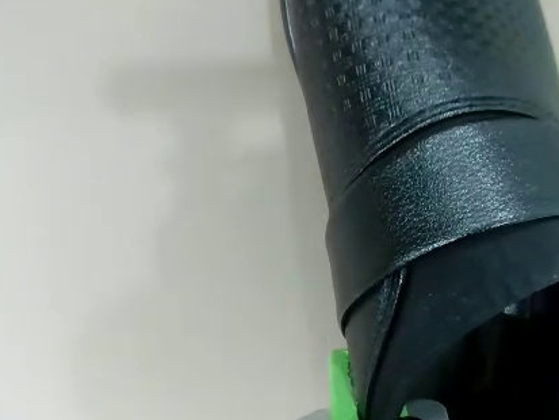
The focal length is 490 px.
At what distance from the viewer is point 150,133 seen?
189mm

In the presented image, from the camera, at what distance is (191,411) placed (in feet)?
0.745

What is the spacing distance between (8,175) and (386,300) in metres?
0.172

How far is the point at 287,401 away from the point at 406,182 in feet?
0.538

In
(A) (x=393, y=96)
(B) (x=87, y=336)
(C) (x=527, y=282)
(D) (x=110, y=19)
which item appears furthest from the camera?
(B) (x=87, y=336)

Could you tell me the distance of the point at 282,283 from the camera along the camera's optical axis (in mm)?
210

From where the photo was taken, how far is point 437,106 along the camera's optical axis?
0.335 ft

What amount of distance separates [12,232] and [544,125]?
0.206 metres

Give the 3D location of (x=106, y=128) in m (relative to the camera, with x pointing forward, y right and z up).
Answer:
(0.187, -0.069, 0.034)

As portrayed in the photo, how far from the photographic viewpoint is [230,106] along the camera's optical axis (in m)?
0.188

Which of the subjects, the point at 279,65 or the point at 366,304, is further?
the point at 279,65

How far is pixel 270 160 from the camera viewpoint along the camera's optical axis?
19.4 centimetres

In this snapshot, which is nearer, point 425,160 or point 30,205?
point 425,160

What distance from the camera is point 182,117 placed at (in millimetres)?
188

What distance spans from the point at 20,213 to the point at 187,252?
0.253ft

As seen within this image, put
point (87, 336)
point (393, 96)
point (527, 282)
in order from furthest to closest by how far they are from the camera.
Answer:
point (87, 336), point (393, 96), point (527, 282)

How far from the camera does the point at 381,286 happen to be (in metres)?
0.095

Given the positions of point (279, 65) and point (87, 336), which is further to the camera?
point (87, 336)

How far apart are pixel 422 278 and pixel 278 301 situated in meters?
0.127

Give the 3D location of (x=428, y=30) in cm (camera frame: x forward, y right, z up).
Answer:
(10.9, 3.5, 4.3)

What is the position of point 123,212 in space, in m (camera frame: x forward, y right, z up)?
(0.198, -0.065, 0.000)

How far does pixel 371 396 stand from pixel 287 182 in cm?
11.5

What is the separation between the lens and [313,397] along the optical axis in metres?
0.227
